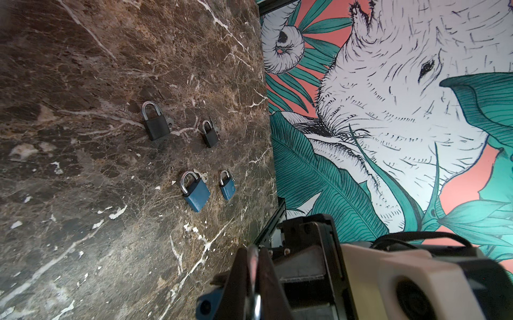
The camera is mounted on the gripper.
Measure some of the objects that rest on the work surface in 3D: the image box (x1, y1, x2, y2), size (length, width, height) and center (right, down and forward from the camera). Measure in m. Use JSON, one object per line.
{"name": "blue padlock", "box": [180, 171, 211, 212], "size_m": [0.057, 0.043, 0.017], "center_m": [-0.113, 0.052, 0.324]}

